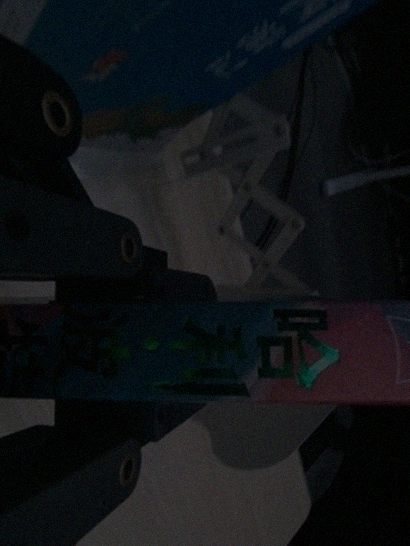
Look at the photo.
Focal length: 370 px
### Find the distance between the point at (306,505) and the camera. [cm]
60.4cm.

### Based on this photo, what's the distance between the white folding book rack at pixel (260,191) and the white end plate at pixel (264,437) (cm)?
21.8cm.

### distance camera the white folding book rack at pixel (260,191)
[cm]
34.2cm.

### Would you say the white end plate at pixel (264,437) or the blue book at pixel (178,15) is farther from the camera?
The white end plate.

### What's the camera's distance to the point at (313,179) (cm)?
165.6cm.

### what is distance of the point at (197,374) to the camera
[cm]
6.8cm.

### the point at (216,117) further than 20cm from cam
Yes.

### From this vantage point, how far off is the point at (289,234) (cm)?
33.3cm.

